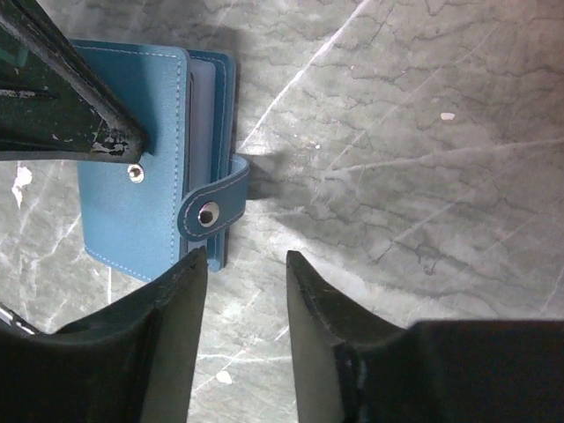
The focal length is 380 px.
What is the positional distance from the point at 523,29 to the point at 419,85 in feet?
0.11

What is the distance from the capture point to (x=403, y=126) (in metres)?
0.14

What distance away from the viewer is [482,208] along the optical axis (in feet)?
0.47

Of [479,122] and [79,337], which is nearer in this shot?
[79,337]

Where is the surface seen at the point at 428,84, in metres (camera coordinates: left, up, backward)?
(-0.051, 0.044, -0.136)

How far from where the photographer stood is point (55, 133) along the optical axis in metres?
0.14

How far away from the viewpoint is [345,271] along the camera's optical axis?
17.2cm

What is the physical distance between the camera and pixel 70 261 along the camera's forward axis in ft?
0.79

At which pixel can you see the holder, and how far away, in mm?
(135, 220), 170 mm

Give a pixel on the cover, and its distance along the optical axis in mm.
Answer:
(137, 173), 160 mm

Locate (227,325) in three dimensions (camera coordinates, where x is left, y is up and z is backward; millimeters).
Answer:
(30, -63, -209)

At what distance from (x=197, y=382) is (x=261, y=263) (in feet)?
0.34

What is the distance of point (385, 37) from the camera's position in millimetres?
136

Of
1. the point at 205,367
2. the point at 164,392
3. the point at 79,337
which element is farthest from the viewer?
the point at 205,367

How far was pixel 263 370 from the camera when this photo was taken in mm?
210

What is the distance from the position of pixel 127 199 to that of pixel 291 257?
0.08 m

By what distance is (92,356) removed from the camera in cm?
4.8

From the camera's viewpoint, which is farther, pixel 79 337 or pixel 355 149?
pixel 355 149

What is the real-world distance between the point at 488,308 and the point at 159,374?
131 millimetres
